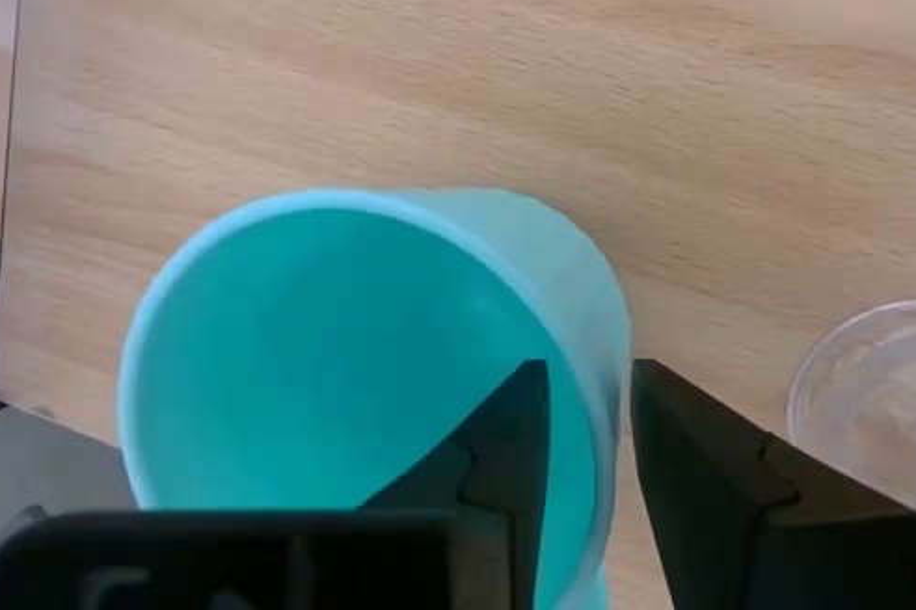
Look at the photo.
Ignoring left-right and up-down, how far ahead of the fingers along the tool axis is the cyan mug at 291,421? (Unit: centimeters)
2.2 centimeters
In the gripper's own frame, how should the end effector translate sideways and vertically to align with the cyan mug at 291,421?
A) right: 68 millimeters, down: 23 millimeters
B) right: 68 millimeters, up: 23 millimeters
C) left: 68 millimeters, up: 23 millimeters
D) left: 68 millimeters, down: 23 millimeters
D
